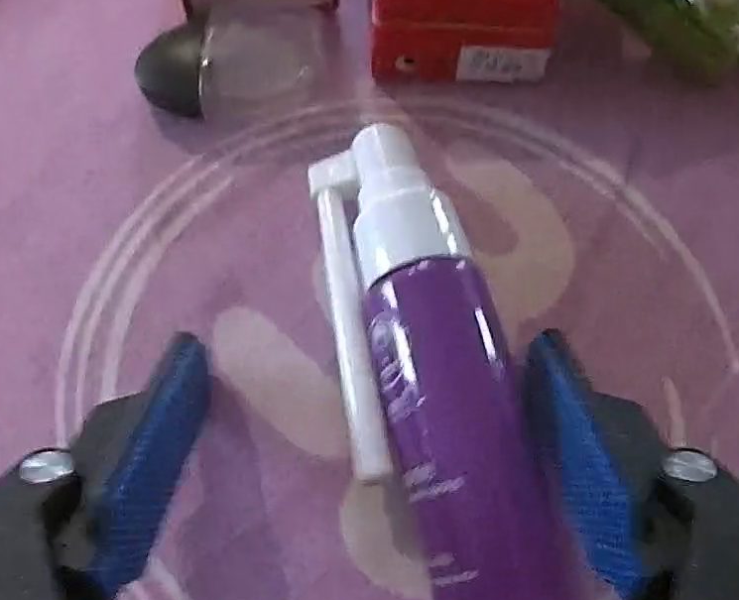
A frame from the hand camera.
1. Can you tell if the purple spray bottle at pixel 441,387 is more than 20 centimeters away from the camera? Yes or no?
No.
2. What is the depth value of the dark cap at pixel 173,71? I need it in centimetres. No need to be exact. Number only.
17
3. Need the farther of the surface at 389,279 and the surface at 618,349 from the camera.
surface at 618,349
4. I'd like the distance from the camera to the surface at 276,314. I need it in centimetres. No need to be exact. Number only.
15
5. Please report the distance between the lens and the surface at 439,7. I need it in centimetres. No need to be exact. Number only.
16
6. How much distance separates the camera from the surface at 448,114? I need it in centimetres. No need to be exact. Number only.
18
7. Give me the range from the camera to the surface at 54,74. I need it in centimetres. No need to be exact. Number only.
19
